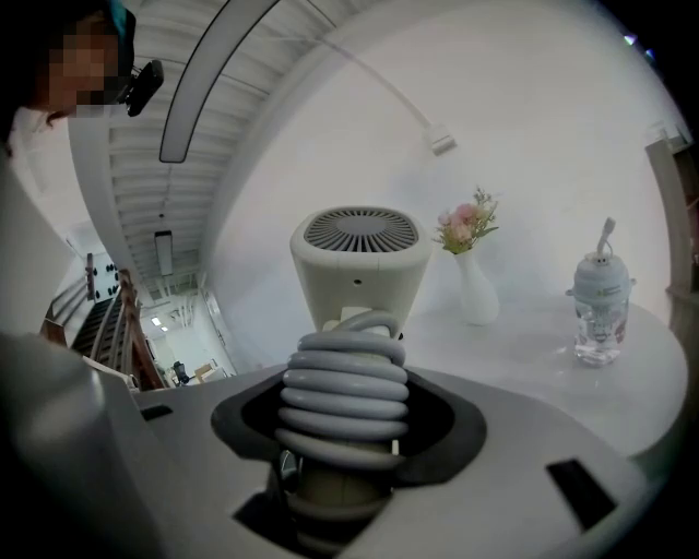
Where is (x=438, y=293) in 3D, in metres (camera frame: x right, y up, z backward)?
(0.334, -0.044, -0.570)

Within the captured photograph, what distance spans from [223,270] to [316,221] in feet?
6.91

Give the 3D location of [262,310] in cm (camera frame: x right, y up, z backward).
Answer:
(-73.6, -25.1, -130.3)

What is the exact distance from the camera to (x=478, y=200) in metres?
0.30

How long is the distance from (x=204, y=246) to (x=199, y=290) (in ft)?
5.02

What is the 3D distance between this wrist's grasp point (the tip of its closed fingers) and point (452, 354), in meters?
0.34

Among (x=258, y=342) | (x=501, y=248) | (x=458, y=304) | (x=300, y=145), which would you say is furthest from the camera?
(x=258, y=342)

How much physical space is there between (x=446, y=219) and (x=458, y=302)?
327mm

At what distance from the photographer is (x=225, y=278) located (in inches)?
65.39

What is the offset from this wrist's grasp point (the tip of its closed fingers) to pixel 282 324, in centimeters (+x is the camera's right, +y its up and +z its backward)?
(-49.8, -27.8, -107.4)

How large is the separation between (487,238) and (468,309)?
20.2cm

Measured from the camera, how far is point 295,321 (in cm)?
107.5

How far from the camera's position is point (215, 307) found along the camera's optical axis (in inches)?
88.21

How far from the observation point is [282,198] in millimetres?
878

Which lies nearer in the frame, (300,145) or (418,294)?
(418,294)

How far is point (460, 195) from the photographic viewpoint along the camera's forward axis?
453 mm

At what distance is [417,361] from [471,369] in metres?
0.13

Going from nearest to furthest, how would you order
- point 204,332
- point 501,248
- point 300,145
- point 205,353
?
point 501,248 → point 300,145 → point 204,332 → point 205,353

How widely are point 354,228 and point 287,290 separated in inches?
40.46

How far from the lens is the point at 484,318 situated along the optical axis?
1.134ft

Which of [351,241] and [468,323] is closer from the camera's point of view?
[351,241]

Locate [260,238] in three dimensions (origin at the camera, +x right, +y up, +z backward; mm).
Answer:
(-632, 306, -1078)

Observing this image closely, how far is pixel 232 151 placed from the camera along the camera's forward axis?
43.07 inches

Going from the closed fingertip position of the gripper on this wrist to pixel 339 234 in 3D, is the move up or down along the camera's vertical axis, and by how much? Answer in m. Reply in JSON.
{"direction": "up", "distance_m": 0.081}

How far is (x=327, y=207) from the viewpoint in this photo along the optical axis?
0.73m

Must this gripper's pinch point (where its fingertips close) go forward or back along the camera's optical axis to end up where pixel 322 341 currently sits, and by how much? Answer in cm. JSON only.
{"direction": "back", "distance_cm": 3.1}

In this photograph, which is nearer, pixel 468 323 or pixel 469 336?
pixel 469 336
